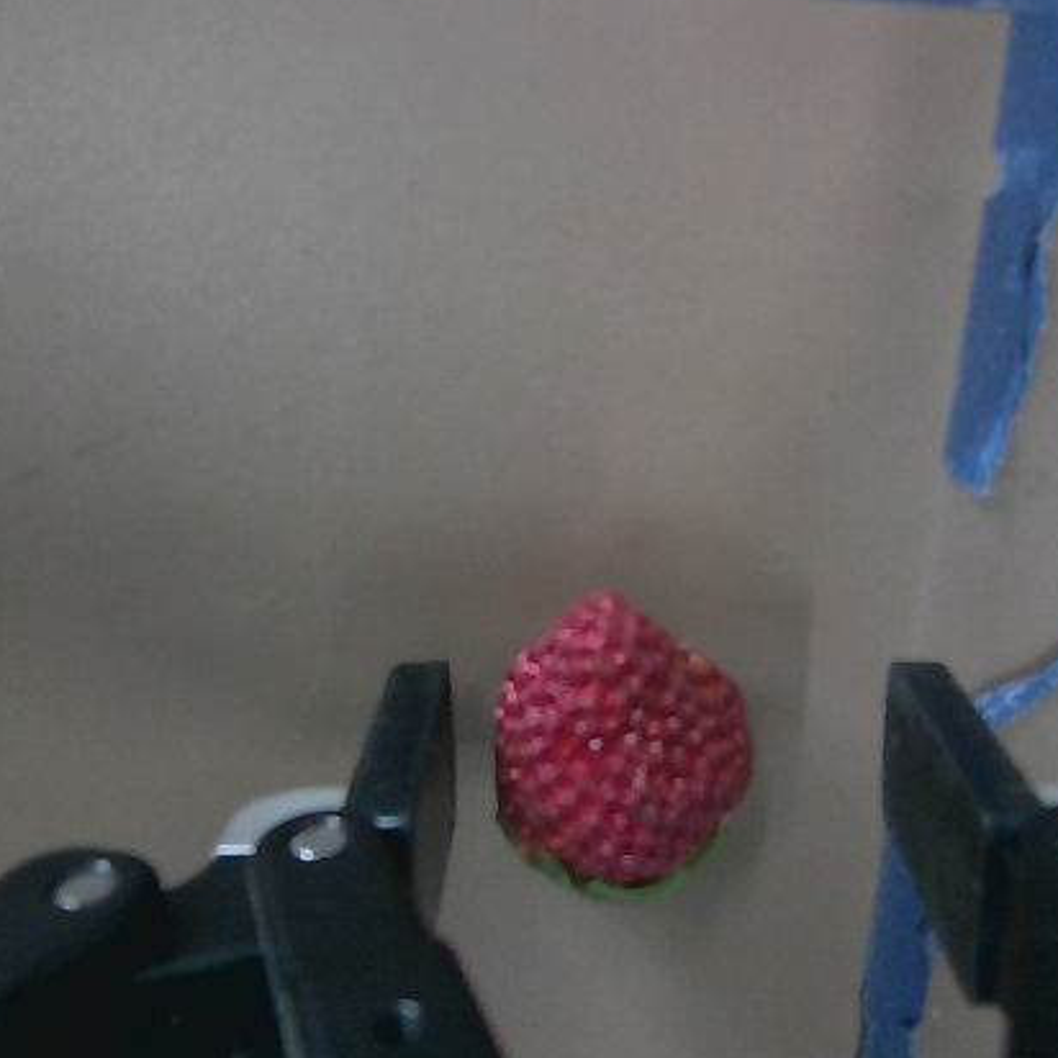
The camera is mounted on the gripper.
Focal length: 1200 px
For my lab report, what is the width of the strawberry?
29 millimeters
